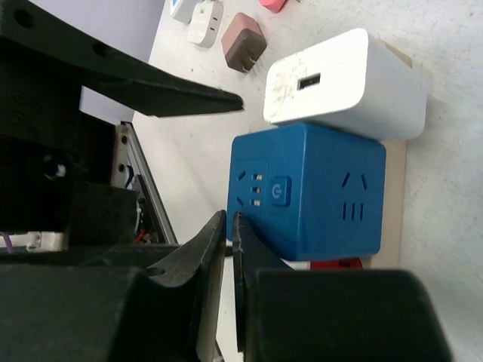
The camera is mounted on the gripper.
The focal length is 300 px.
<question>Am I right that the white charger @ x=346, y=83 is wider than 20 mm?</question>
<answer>Yep</answer>
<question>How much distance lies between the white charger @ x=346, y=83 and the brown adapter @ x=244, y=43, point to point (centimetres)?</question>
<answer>21.2</answer>
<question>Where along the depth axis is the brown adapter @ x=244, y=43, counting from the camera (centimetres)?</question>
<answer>29.4</answer>
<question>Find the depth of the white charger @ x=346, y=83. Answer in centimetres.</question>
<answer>11.2</answer>
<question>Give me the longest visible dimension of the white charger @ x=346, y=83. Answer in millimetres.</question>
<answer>74</answer>
